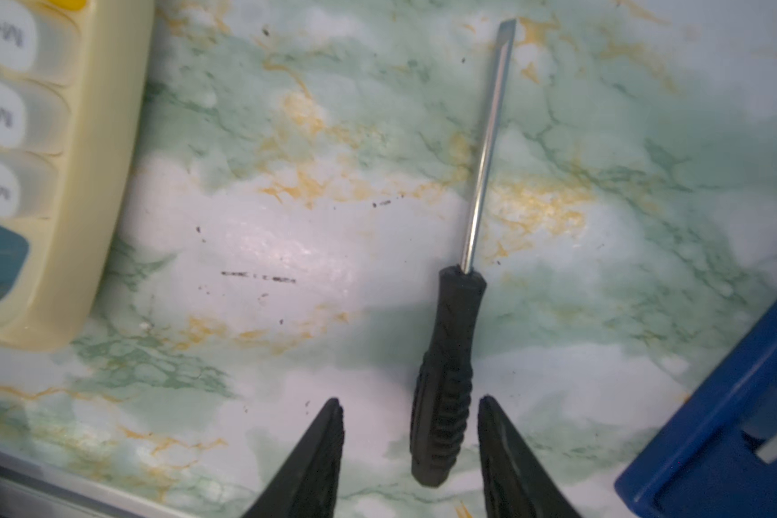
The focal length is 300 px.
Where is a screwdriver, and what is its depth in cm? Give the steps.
Pixel: (443, 389)
Opposite edges: (427, 486), (505, 21)
Apparent size = √((505 − 427)² + (486 − 21)²) = 471 px
Real size ≈ 15.0 cm
Distance = focal length × real size / apparent size = 300 × 15.0 / 471 = 9.6 cm
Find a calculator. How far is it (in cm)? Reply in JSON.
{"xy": [50, 40], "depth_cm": 7.3}
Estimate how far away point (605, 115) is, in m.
0.095
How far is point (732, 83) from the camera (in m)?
0.092
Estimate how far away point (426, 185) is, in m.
0.101
